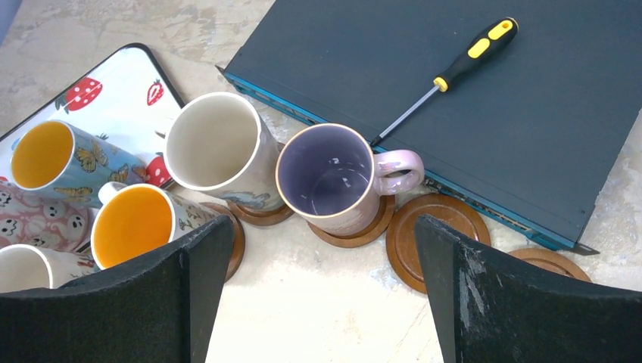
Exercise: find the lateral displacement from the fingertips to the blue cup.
left 26.8 centimeters
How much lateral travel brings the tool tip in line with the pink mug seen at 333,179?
right 0.9 centimeters
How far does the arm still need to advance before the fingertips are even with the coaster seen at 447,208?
12.5 centimeters
